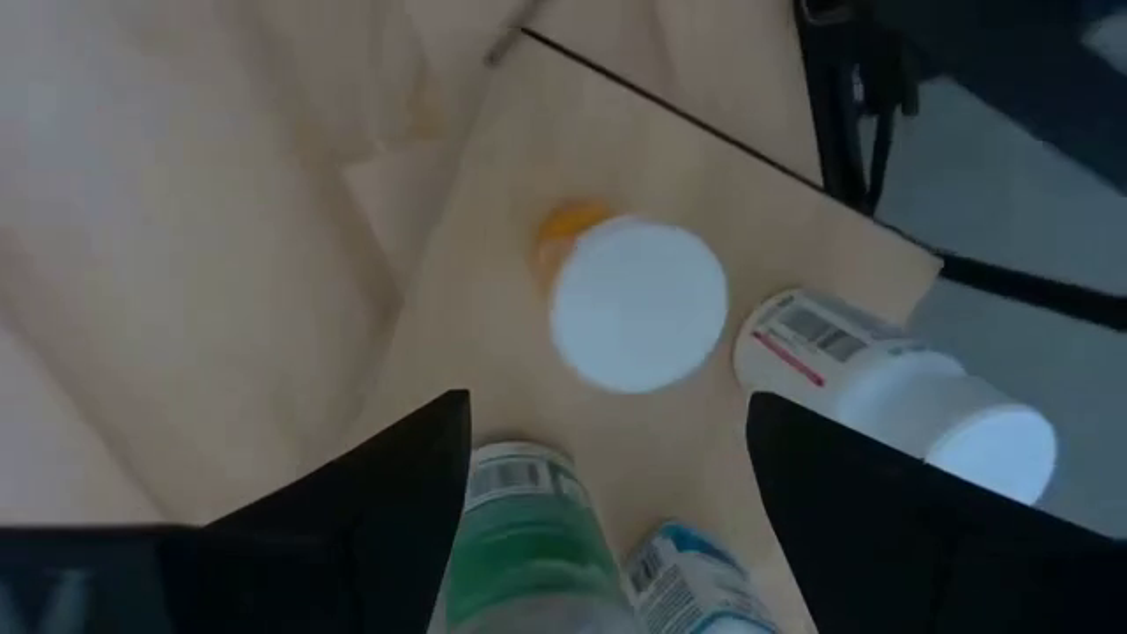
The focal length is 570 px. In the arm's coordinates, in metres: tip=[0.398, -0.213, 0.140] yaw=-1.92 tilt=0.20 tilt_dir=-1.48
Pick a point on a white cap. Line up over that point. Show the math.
White cap: pixel (640, 293)
Spot straight below the gripper: (583, 362)
Offset right in the image ≈ 0.014 m
Offset up in the image ≈ 0.017 m
Image right, in the arm's axes = (cos(yaw), sin(yaw)) = (cos(-1.92), sin(-1.92)) = (-0.342, -0.940)
Image up, in the arm's axes = (-sin(yaw), cos(yaw)) = (0.940, -0.342)
Move = offset right × image right + offset up × image up = 0.014 × (-0.342, -0.940) + 0.017 × (0.940, -0.342) = (0.011, -0.019) m
Target = tip + move = (0.398, -0.213) + (0.011, -0.019) = (0.409, -0.232) m
Distance to move = √(0.011² + (-0.019)²) = 0.022 m
Already lined up (within 0.02 m)? 0.022 ≥ 0.02, so no
